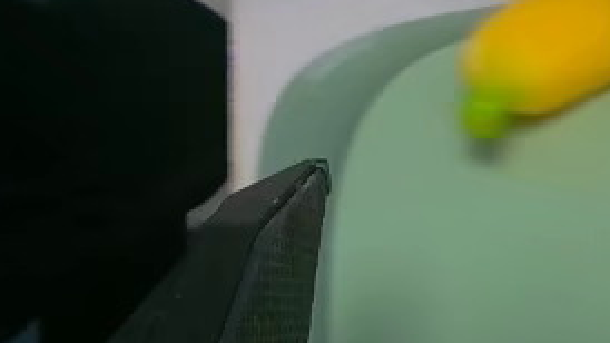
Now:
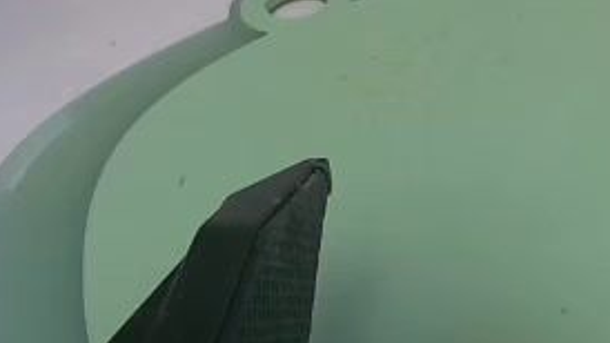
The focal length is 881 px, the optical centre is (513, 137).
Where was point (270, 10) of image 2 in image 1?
hidden
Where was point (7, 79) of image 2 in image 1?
[333, 0]
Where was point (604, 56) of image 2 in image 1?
out of view
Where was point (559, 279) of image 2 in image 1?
out of view
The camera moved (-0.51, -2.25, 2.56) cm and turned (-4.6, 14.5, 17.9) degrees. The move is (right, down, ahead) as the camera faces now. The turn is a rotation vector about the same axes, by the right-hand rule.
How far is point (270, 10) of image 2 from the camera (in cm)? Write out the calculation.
Same point in image 1: hidden, so can't triangulate
Estimated depth ≈ 29.8 cm
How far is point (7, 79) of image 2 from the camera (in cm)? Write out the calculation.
Same point in image 1: (333, 0)
Lens distortion: small
With the camera's turn undone = (333, 0) rotated by (4.6, -14.5, -17.9) degrees = (31, 17)
Parallax in y = 17 - 79 = -62 px
Pixels from centre = 17 - 137 = -120 px
Depth = (focal length × move down - pixels from centre × move ahead) / parallax = (881 × (-2.25) - (-120) × 2.56) / (-62) = (-1982.25 - (-307.2)) / (-62) = -1675.05 / (-62) = 27.0 cm
